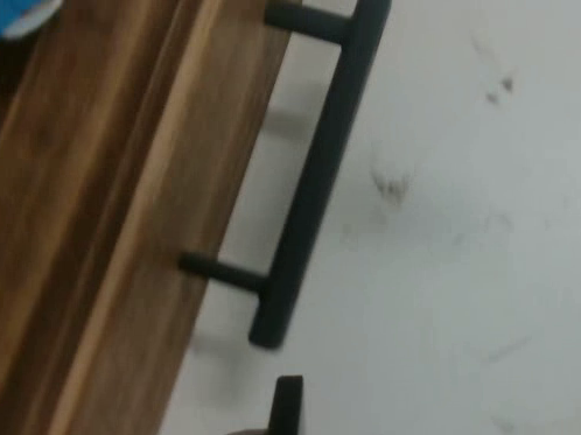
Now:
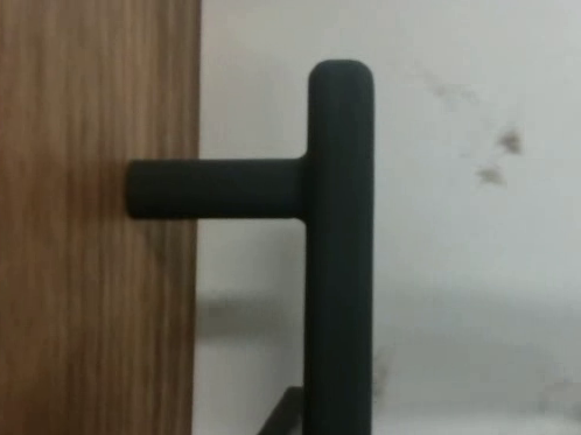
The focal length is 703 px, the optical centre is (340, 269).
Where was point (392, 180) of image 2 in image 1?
[440, 89]
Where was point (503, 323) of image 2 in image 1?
[478, 179]
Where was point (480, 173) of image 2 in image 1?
[489, 98]
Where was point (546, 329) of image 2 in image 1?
[500, 188]
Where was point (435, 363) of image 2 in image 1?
[435, 191]
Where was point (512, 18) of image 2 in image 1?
[530, 22]
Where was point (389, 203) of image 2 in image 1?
[434, 101]
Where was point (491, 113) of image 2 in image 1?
[504, 69]
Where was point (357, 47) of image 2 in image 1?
[441, 15]
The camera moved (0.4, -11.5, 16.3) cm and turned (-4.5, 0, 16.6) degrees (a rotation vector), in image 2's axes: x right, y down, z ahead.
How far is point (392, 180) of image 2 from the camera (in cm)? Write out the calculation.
In image 1: (440, 89)
Lens distortion: small
Corrected for the turn = (440, 89) rotated by (4.5, 0, -16.6) degrees = (377, 8)
Disparity in y = 8 - 180 = -172 px
Pixels from centre = 8 - 269 = -261 px
Depth = (focal length × move down - pixels from centre × move ahead) / disparity = (703 × (-11.5) - (-261) × 16.3) / (-172) = (-8084.5 - (-4254.3)) / (-172) = -3830.2 / (-172) = 22.3 cm
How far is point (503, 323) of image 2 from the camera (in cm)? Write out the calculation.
In image 1: (478, 179)
Lens distortion: small
Corrected for the turn = (478, 179) rotated by (4.5, 0, -16.6) degrees = (440, 86)
Disparity in y = 86 - 323 = -237 px
Pixels from centre = 86 - 269 = -183 px
Depth = (focal length × move down - pixels from centre × move ahead) / disparity = (703 × (-11.5) - (-183) × 16.3) / (-237) = (-8084.5 - (-2982.9)) / (-237) = -5101.6 / (-237) = 21.5 cm
